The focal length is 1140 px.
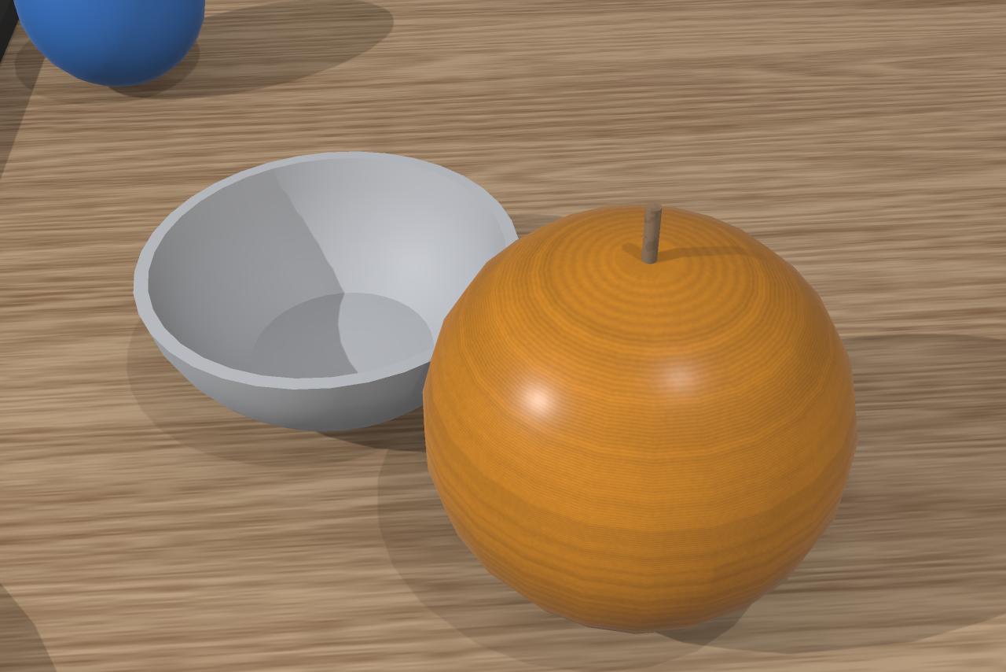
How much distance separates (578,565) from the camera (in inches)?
6.93

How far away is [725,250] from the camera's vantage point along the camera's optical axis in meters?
0.186

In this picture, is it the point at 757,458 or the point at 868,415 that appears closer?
the point at 757,458

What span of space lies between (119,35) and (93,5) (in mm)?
11

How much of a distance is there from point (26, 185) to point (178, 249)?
9.5 cm

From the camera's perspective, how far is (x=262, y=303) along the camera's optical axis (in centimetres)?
27.5

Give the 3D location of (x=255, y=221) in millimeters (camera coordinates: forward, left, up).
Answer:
(275, 60, 28)

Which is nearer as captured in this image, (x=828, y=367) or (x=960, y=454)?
(x=828, y=367)

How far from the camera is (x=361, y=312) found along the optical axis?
0.276 meters

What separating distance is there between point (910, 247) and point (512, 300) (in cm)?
15.7

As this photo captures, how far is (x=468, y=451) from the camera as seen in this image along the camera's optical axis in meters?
0.182

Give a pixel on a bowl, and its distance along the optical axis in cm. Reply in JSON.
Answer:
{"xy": [317, 284], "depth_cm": 28.1}

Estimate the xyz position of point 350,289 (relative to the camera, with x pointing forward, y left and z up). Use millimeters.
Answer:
(282, 38, 11)

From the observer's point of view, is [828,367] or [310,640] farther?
[310,640]

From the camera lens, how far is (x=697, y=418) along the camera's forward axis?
0.168 metres

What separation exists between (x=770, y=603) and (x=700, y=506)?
0.190ft

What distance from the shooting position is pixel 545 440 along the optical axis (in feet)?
0.563

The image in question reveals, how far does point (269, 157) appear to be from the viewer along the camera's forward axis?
33.5 cm
